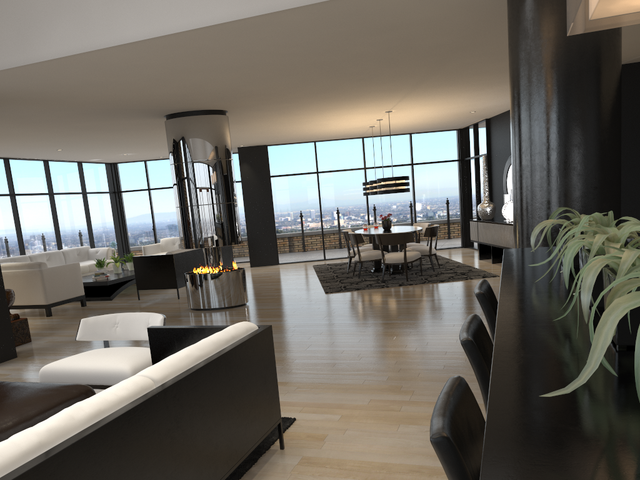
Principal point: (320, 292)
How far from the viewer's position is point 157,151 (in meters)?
11.9

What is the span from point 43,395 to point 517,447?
301 centimetres

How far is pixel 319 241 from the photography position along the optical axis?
13.0m

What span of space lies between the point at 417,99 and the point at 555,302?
281 inches

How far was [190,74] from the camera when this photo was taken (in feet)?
17.7

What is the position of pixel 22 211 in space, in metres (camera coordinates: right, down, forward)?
(-5.97, -1.63, 11.05)

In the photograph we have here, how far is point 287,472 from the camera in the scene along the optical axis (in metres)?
2.95

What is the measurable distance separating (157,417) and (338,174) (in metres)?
11.1

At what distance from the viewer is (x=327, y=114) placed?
870 cm

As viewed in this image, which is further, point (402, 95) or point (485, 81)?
point (402, 95)

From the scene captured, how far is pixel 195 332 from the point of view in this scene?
3.24 m

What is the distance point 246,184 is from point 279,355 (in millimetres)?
8024

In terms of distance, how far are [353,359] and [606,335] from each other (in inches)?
164

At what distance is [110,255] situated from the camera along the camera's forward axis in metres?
12.1

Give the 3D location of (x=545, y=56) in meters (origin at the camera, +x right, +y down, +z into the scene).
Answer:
(1.48, -1.55, 3.61)

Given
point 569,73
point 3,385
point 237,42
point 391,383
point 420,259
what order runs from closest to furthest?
point 3,385 → point 569,73 → point 391,383 → point 237,42 → point 420,259

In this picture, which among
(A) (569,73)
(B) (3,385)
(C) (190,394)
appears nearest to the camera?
(C) (190,394)

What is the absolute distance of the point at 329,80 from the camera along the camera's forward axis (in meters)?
6.23

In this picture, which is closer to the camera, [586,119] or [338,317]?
[586,119]

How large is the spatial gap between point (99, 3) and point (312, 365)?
3362 millimetres

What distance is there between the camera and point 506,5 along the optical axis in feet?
13.6

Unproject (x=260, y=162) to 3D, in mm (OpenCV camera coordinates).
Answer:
(-1351, -2958, 12490)

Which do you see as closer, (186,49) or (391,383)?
(391,383)
